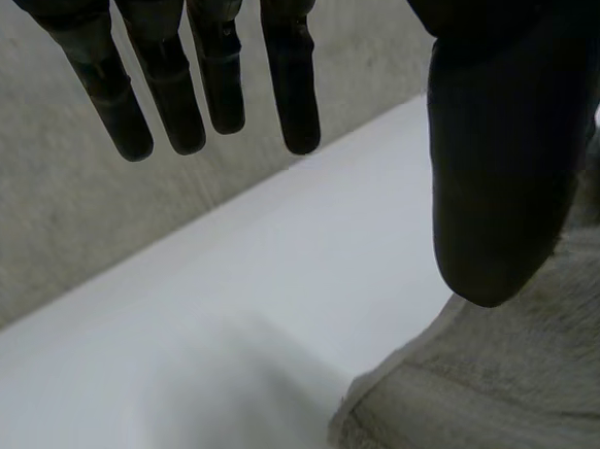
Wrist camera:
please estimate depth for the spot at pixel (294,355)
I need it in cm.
29.7
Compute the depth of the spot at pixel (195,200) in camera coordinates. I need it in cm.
64.7
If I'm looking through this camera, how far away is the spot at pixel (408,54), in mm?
849
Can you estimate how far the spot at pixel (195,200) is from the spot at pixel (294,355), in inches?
16.1
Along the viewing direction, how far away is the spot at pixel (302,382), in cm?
27.4
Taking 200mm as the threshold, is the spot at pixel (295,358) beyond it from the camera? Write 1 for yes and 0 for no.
1
